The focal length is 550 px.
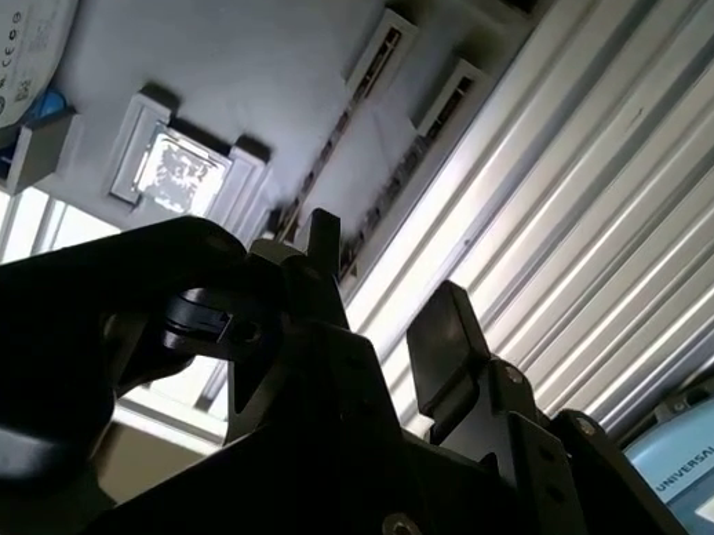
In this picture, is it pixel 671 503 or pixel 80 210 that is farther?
pixel 671 503

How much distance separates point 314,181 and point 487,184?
88 millimetres

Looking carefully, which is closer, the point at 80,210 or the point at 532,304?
the point at 80,210

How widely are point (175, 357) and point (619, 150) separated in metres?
0.251

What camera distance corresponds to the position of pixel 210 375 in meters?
0.335

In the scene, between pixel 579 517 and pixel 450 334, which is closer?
pixel 579 517

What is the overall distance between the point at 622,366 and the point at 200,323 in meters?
0.307

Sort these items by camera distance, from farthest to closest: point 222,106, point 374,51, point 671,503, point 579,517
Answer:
point 671,503, point 222,106, point 374,51, point 579,517

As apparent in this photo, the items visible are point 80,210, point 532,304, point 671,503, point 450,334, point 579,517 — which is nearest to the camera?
point 579,517

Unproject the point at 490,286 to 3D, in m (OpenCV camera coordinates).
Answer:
(0.075, 0.011, 0.307)

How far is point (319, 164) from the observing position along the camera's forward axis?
0.873ft

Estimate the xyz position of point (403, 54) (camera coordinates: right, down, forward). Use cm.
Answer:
(1.9, -8.8, 22.7)

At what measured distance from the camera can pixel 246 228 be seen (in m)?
0.278

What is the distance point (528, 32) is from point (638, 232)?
4.86 inches

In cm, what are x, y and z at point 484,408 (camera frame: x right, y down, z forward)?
(2.6, 2.8, 10.8)

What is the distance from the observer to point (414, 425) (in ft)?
1.150

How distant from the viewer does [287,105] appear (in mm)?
254

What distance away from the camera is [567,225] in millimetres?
290

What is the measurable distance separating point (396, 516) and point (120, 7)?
24.6 cm

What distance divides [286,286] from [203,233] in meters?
0.019

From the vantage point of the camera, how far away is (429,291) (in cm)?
30.8

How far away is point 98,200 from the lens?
27.4 centimetres

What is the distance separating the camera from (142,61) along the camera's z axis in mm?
245
